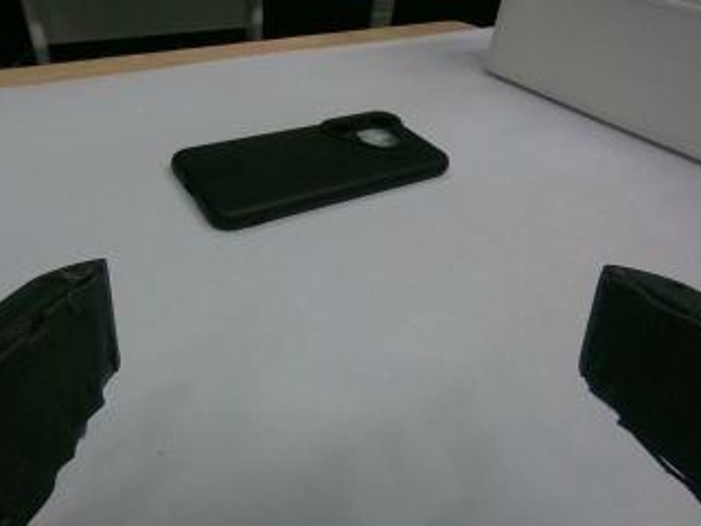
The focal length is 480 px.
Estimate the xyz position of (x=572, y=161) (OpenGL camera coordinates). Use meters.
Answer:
(0.158, 0.073, -0.358)

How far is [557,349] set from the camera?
0.21 meters

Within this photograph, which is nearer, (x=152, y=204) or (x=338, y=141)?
(x=152, y=204)

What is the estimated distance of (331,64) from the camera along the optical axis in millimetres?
451

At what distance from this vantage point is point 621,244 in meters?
0.28

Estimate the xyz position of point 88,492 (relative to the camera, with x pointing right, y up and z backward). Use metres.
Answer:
(-0.078, -0.068, -0.133)

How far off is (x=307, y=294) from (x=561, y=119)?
31.7cm

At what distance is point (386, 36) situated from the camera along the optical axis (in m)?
0.61

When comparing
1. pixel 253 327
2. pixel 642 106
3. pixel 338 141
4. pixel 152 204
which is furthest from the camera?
pixel 642 106

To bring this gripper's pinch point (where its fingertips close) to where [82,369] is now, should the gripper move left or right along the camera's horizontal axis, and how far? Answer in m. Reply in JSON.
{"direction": "left", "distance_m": 0.043}

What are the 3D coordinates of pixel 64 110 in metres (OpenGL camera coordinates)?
(-0.198, 0.106, -0.311)

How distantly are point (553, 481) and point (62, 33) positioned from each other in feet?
5.80

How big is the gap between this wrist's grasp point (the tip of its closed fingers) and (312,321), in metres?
0.09

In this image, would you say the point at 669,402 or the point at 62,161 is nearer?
the point at 669,402

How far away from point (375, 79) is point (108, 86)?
22.7 cm

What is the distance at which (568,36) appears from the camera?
41.3 cm

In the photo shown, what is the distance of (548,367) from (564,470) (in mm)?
45

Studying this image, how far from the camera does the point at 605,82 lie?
1.332 ft

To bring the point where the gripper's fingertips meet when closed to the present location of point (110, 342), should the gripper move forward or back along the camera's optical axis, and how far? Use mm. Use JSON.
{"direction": "back", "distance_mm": 30}

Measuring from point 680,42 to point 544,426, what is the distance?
0.33 metres

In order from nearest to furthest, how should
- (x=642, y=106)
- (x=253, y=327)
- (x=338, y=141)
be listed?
(x=253, y=327)
(x=338, y=141)
(x=642, y=106)

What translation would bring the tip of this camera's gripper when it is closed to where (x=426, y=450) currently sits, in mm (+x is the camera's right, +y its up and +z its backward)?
(27, -56, -51)

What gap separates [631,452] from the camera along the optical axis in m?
0.18

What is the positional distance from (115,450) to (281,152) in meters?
0.19

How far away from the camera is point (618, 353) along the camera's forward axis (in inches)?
3.33

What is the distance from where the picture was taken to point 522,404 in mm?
187
